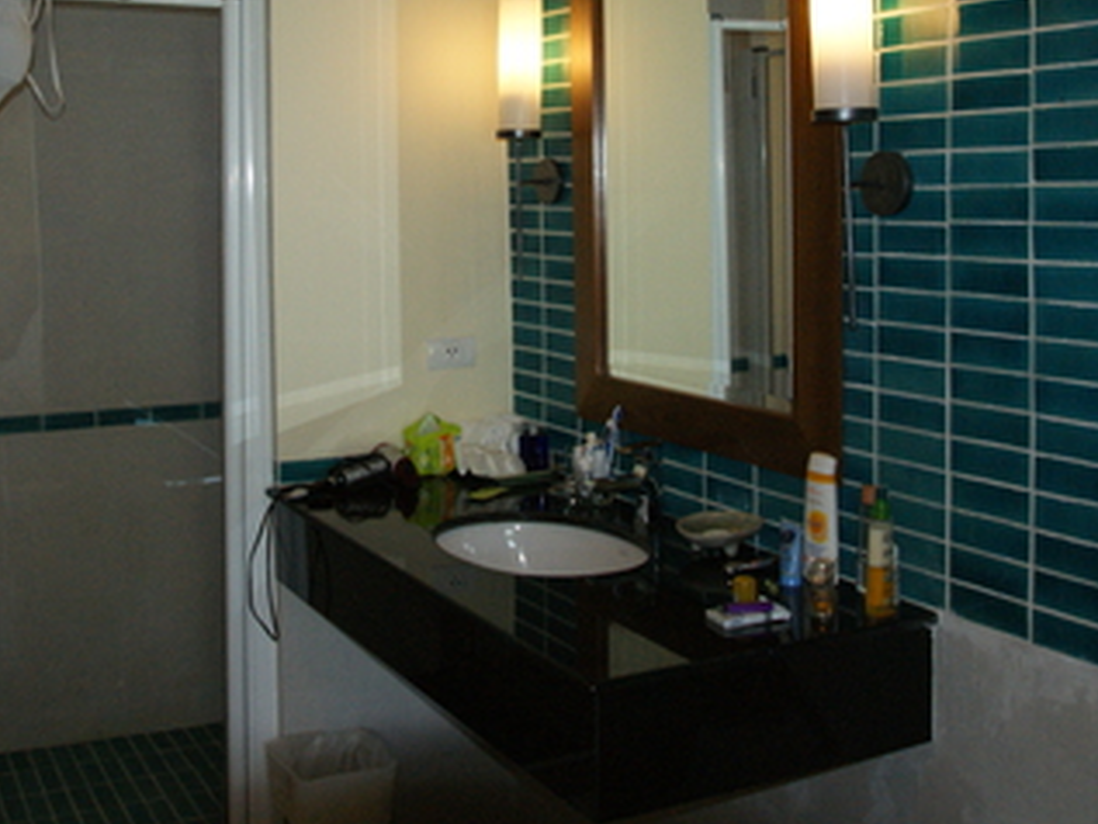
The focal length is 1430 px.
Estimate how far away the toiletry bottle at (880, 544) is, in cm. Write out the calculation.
Opposite edges: (875, 485), (875, 621)
Real size ≈ 20.4 cm
Size in the image = 621 - 485 = 136 px
Distance from the camera = focal length × real size / size in the image = 1430 × 20.4 / 136 = 214.5 cm
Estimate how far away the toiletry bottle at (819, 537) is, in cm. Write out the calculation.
Opposite edges: (821, 452), (821, 622)
Real size ≈ 28.1 cm
Size in the image = 622 - 452 = 170 px
Distance from the camera = focal length × real size / size in the image = 1430 × 28.1 / 170 = 236.4 cm
